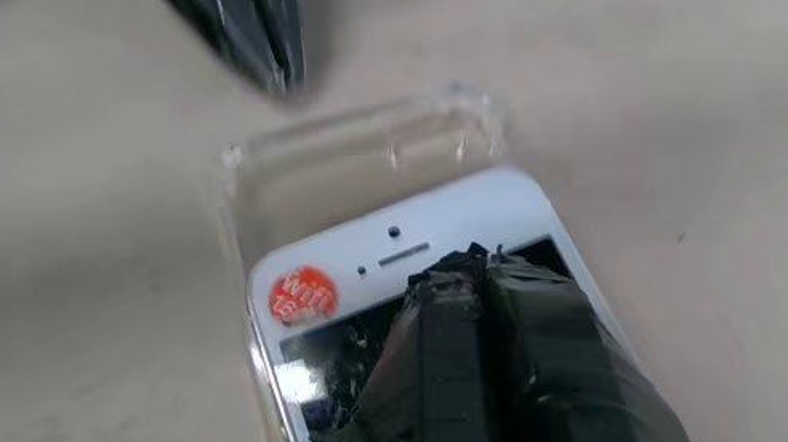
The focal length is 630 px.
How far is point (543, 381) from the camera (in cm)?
6.0
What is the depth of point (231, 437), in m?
0.11
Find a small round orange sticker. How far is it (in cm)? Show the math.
Pixel: (301, 293)
Opposite edges: (269, 302), (336, 286)
Apparent size = sqrt((336 - 269)^2 + (302 - 286)^2) = 69 px
Physical size: about 1.2 cm
Distance from the camera = focal length * physical size / apparent size = 630 * 1.2 / 69 = 11.0 cm
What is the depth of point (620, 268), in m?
0.12
